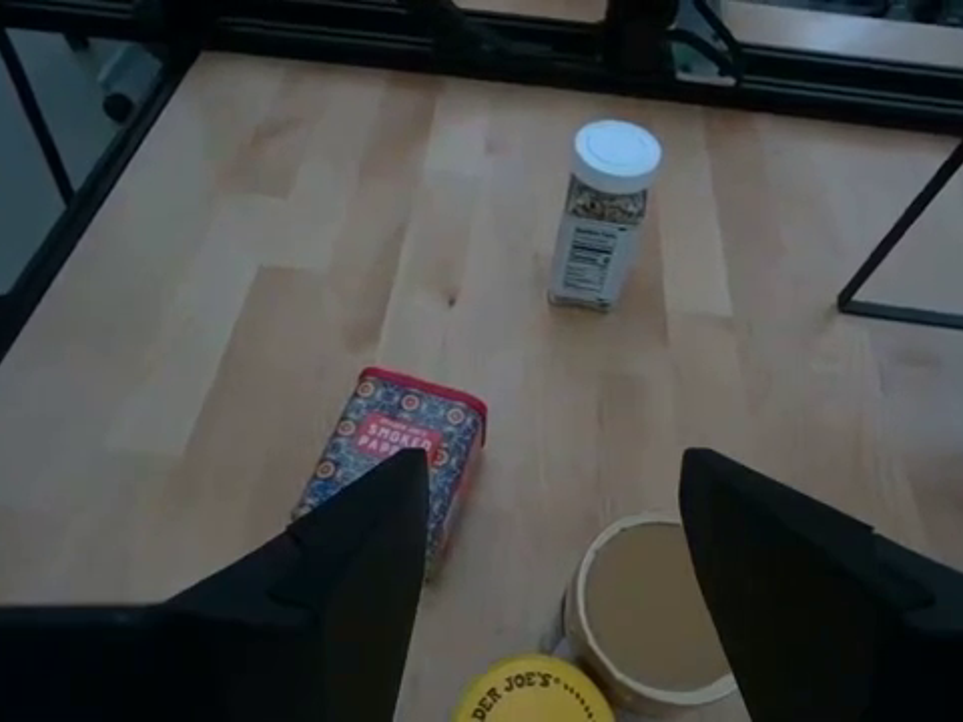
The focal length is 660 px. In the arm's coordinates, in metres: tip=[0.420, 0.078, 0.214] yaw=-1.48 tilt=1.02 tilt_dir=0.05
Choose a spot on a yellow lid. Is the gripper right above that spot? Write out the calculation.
Yellow lid: pixel (534, 688)
Going straight down, the gripper lands at: (482, 714)
Error right in the image ≈ 0.008 m
Error up in the image ≈ -0.012 m (as if seen from straight overhead; perspective puts the point's pixel above the landing spot)
Image right, in the arm's axes = (cos(yaw), sin(yaw)) = (cos(-1.48), sin(-1.48)) = (0.091, -0.996)
Image up, in the arm's axes = (-sin(yaw), cos(yaw)) = (0.996, 0.091)
Move = error right * image right + error up * image up = 0.008 * (0.091, -0.996) + (-0.012) * (0.996, 0.091) = (-0.011, -0.009) m
Target = tip + move = (0.420, 0.078) + (-0.011, -0.009) = (0.409, 0.069) m
Length of the move = sqrt((-0.011)^2 + (-0.009)^2) = 0.014 m
Lined up (within 0.02 m)? 0.014 < 0.02, so yes
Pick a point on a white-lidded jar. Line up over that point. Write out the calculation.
White-lidded jar: pixel (614, 147)
Going straight down, the gripper lands at: (482, 714)
Error right in the image ≈ 0.056 m
Error up in the image ≈ 0.238 m
Image right, in the arm's axes = (cos(yaw), sin(yaw)) = (cos(-1.48), sin(-1.48)) = (0.091, -0.996)
Image up, in the arm's axes = (-sin(yaw), cos(yaw)) = (0.996, 0.091)
Move = error right * image right + error up * image up = 0.056 * (0.091, -0.996) + 0.238 * (0.996, 0.091) = (0.242, -0.034) m
Target = tip + move = (0.420, 0.078) + (0.242, -0.034) = (0.662, 0.044) m
Length of the move = sqrt(0.242^2 + (-0.034)^2) = 0.244 m
Lined up before the move (within 0.02 m)? 0.244 >= 0.02, so no
